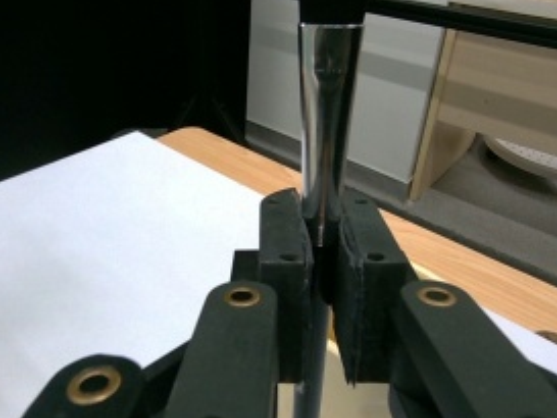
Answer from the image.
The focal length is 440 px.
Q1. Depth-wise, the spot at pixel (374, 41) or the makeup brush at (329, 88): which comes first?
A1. The makeup brush at (329, 88)

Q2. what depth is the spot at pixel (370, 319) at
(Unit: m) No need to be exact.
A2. 0.08 meters

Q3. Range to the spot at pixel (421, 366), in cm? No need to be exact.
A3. 7 centimeters

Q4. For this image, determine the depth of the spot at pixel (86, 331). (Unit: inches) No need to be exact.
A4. 13 inches

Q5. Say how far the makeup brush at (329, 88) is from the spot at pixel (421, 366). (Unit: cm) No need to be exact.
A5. 5 centimeters

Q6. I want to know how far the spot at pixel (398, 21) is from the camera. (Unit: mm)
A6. 1347 millimeters

